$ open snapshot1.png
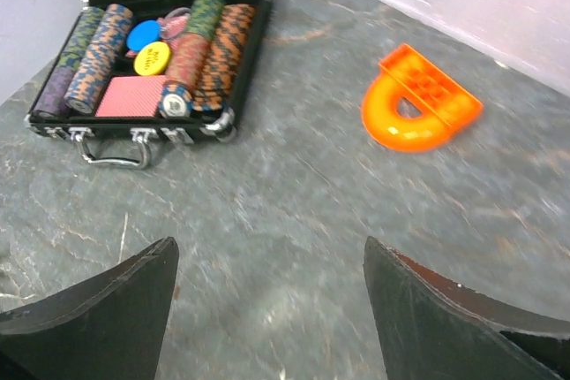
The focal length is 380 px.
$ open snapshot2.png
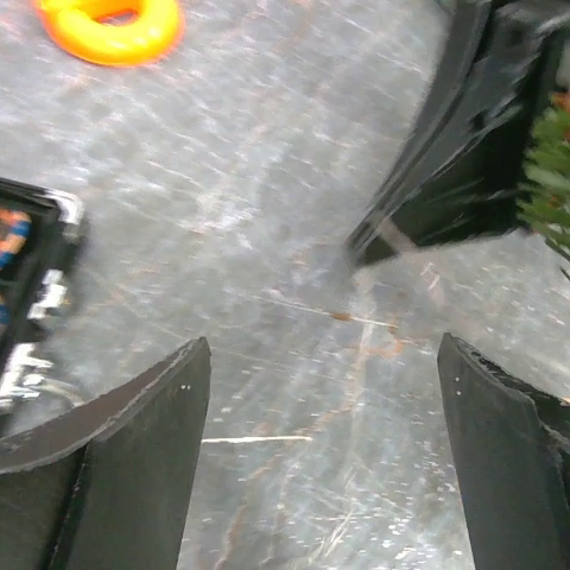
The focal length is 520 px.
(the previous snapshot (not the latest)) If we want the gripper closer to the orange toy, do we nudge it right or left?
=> right
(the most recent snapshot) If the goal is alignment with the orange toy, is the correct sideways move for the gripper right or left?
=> left
